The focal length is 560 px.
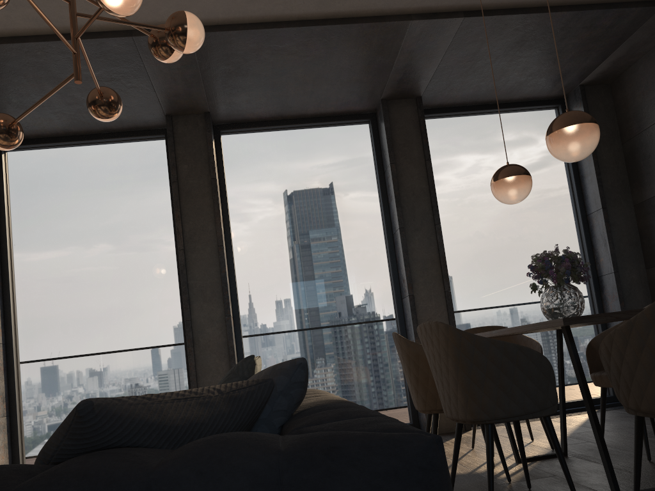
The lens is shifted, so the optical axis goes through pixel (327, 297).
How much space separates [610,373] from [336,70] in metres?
3.34

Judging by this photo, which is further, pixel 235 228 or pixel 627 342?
pixel 235 228

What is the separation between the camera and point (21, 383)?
15.7ft

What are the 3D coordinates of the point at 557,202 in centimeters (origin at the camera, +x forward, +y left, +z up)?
(547, -223, 92)

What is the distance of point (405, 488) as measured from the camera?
892 millimetres

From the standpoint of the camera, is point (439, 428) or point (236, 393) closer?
point (236, 393)

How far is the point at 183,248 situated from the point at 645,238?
162 inches

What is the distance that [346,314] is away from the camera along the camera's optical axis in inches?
202

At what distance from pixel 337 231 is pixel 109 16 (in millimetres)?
2494

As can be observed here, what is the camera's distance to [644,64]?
16.1 ft

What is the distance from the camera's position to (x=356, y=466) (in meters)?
0.90

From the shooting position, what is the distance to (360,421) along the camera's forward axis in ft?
3.64

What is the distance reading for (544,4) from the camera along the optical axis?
4043 mm

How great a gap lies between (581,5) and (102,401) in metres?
4.45

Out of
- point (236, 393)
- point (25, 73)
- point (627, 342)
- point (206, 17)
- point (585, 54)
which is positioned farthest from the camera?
point (585, 54)

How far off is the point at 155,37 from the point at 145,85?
157 centimetres

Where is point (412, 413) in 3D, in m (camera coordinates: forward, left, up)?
(5.03, -0.76, -1.03)

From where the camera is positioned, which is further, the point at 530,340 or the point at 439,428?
the point at 439,428

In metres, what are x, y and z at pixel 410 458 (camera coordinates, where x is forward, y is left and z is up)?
(0.91, -0.13, -0.26)

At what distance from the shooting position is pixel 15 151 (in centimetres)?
503

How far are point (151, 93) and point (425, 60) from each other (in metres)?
2.21

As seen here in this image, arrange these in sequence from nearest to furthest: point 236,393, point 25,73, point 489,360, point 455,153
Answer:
1. point 236,393
2. point 489,360
3. point 25,73
4. point 455,153

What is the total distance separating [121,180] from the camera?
16.7 ft
